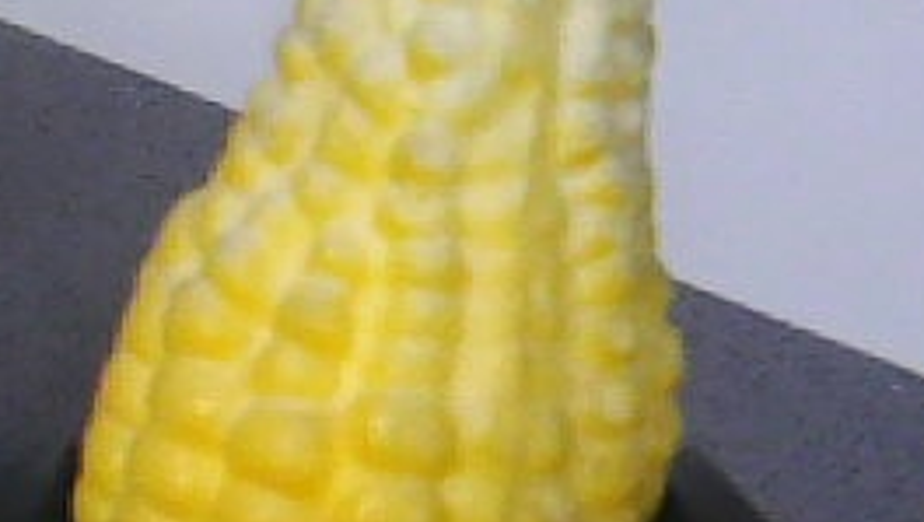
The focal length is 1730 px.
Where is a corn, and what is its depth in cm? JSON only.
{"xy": [386, 418], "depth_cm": 9.1}
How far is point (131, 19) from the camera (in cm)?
75.1
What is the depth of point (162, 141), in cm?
73.6
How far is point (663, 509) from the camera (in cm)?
10.3
